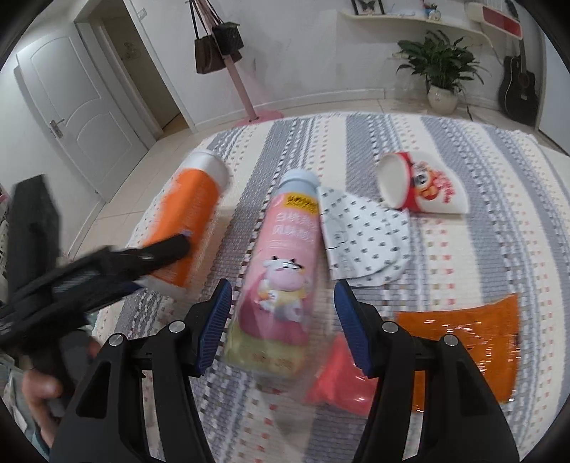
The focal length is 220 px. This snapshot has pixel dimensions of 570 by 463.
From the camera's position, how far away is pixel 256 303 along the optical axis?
0.114 m

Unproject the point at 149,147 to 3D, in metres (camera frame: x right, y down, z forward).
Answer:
(-1.506, -0.935, 1.965)

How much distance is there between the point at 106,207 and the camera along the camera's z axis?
1.486 metres

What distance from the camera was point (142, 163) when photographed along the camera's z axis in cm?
175.8

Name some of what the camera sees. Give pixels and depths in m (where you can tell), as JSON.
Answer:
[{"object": "flat plastic packet", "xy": [474, 342]}, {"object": "woven tablecloth", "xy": [463, 271], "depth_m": 0.125}, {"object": "crumpled wrapper", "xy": [363, 242], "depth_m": 0.156}]

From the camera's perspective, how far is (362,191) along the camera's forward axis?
198 mm

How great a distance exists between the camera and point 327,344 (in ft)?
0.444

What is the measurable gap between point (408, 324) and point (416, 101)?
4.990 ft

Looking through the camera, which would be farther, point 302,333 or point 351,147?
point 351,147

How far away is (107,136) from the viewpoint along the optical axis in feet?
4.689

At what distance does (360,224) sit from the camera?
0.164 metres

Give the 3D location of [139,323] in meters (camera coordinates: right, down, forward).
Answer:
(-0.151, 0.095, 0.176)

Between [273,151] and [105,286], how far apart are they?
0.247 m

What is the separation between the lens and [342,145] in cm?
24.9

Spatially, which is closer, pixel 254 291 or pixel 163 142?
pixel 254 291

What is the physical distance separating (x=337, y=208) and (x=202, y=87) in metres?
1.719

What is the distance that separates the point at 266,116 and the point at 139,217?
1034 millimetres

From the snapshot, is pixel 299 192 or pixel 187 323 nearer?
pixel 187 323
